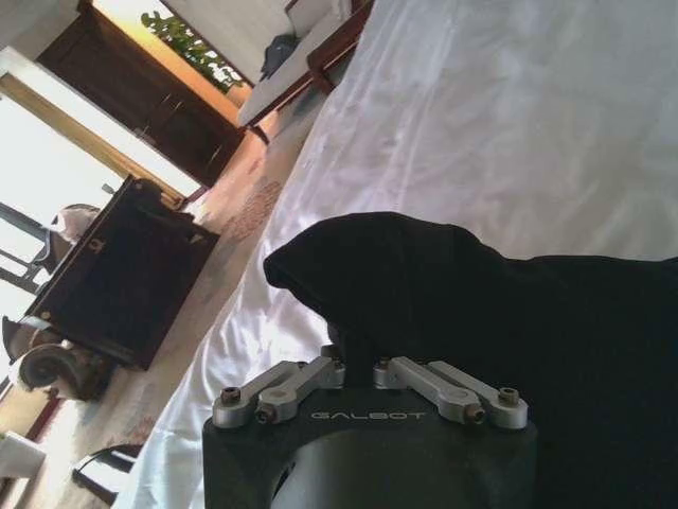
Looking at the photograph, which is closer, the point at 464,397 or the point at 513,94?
the point at 464,397

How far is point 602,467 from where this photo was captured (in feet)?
0.609

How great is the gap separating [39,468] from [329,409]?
4436 millimetres

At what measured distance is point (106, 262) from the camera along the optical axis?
9.745 ft

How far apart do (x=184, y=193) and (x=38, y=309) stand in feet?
8.718

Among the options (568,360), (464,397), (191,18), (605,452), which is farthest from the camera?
(191,18)

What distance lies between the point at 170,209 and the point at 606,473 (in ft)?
11.638

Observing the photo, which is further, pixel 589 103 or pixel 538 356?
pixel 589 103

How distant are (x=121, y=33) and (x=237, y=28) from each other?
146.3 cm

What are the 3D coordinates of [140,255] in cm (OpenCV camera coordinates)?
(-148.1, -2.5, 316.8)

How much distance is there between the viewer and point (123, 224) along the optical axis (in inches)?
122.64

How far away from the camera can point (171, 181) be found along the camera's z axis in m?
4.841

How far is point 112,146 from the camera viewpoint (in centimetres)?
457.4

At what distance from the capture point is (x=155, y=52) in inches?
179.62

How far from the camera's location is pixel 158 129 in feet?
14.655

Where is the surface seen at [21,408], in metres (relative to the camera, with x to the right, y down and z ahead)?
(-2.846, 1.372, 3.756)

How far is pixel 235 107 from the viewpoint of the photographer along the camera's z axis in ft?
16.960
